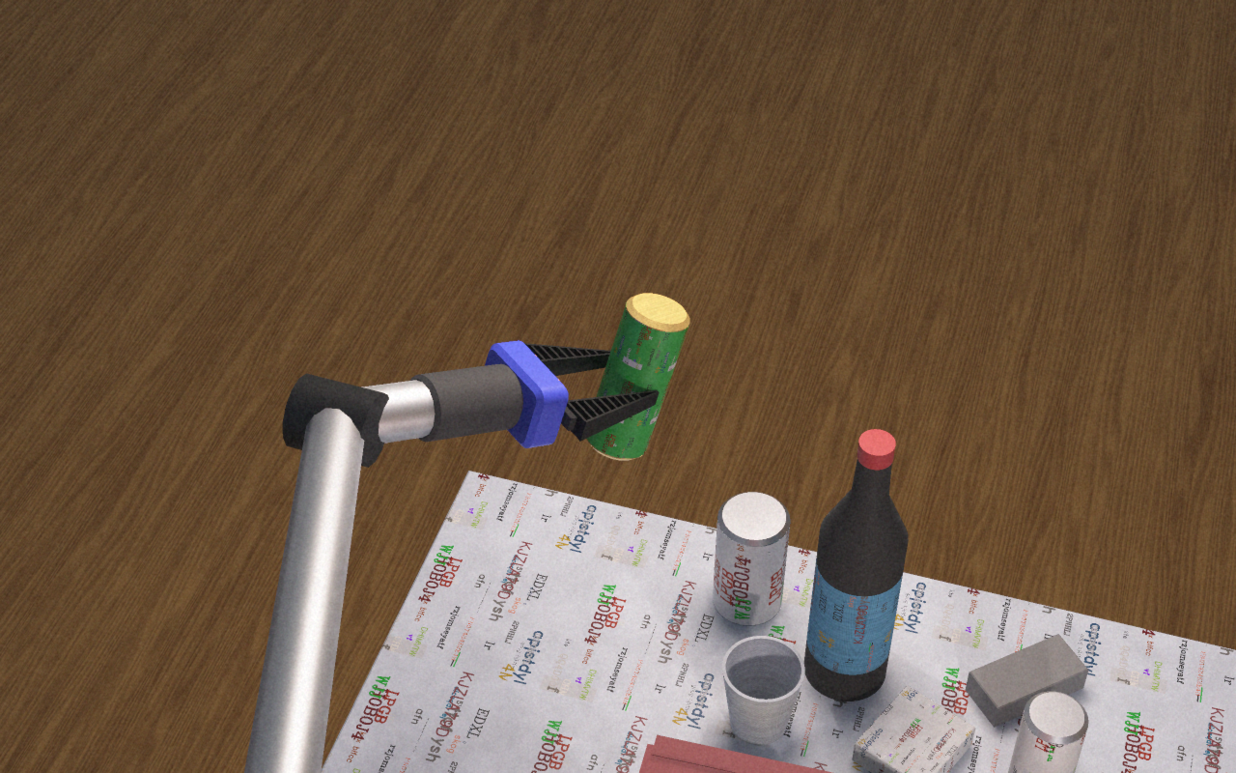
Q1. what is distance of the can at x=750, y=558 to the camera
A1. approx. 1.79 meters

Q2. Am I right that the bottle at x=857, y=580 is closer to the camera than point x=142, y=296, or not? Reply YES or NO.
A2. YES

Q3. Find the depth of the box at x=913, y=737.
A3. approx. 1.75 meters

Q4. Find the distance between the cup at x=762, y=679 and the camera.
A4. approx. 1.79 meters

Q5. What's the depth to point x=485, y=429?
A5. approx. 1.51 meters

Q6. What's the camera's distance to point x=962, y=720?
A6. approx. 1.76 meters

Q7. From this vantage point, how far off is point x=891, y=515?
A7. approx. 1.67 meters

